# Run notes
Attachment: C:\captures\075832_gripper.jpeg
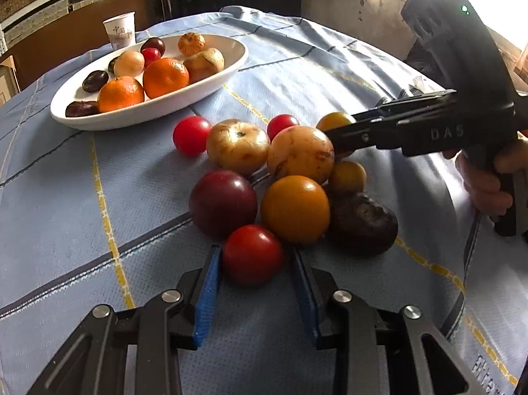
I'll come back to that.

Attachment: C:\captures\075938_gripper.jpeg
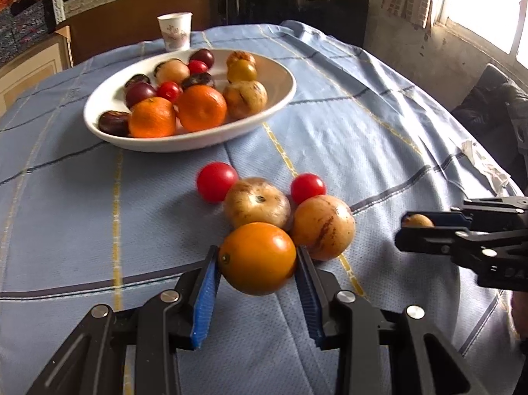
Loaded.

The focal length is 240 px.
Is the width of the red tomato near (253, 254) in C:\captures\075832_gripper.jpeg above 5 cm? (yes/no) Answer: No
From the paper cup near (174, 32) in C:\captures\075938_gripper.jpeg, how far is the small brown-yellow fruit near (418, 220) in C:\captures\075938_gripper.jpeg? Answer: Around 52 cm
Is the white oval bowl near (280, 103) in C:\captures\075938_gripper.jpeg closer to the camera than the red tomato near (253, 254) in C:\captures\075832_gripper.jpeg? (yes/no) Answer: No
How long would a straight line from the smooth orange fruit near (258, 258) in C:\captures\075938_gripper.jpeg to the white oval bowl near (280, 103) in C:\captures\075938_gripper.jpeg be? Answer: Around 16 cm
